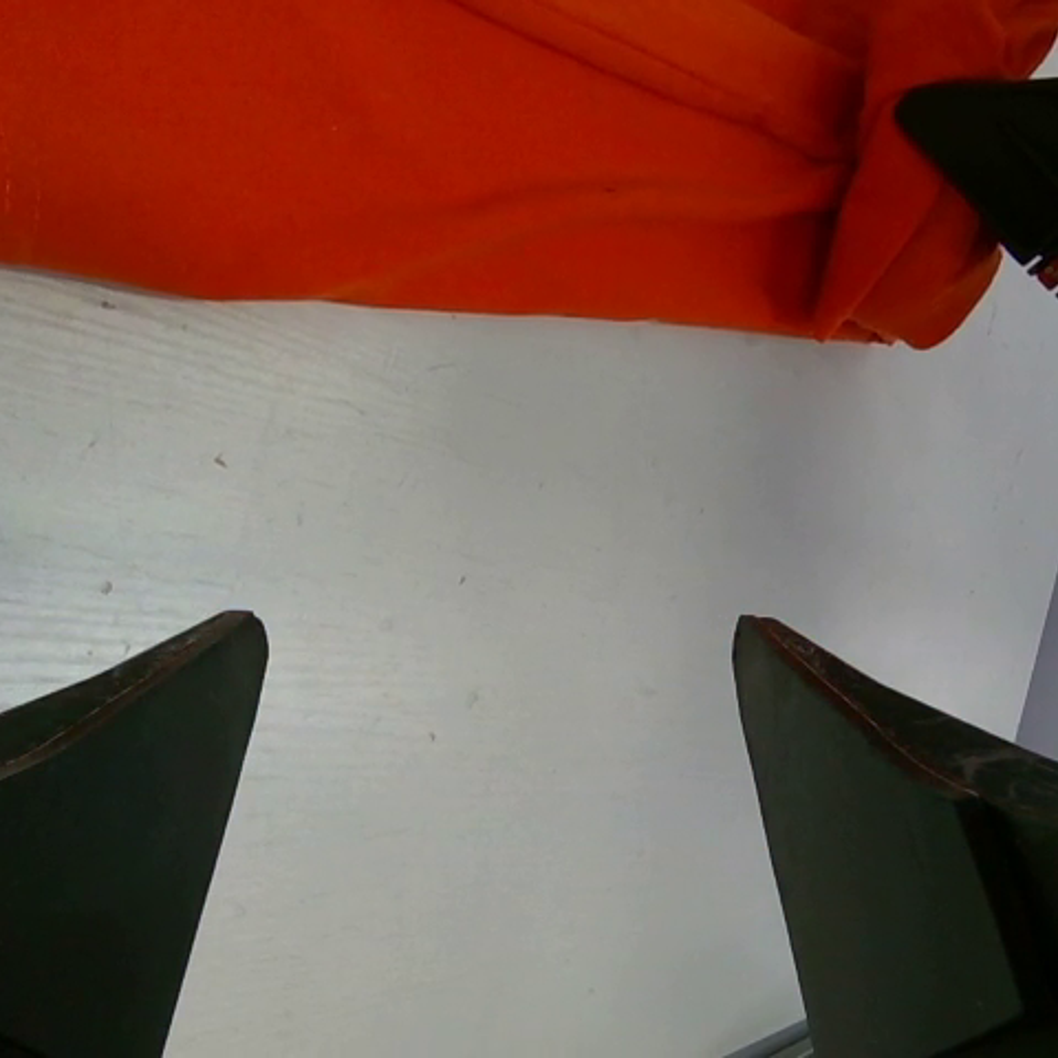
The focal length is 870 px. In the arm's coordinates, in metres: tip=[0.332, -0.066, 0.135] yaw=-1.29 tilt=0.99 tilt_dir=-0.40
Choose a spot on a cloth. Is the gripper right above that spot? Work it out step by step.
Cloth: pixel (613, 159)
Spot straight below the gripper: (204, 543)
Error right in the picture ≈ 0.143 m
Error up in the picture ≈ 0.118 m
Picture right, in the arm's axes = (cos(yaw), sin(yaw)) = (cos(-1.29), sin(-1.29)) = (0.277, -0.961)
Picture up, in the arm's axes = (-sin(yaw), cos(yaw)) = (0.961, 0.277)
Move = error right * picture right + error up * picture up = 0.143 * (0.277, -0.961) + 0.118 * (0.961, 0.277) = (0.153, -0.105) m
Goal = tip + move = (0.332, -0.066) + (0.153, -0.105) = (0.485, -0.171) m
Distance to move = sqrt(0.153^2 + (-0.105)^2) = 0.186 m
Lined up (within 0.02 m)? 0.186 >= 0.02, so no
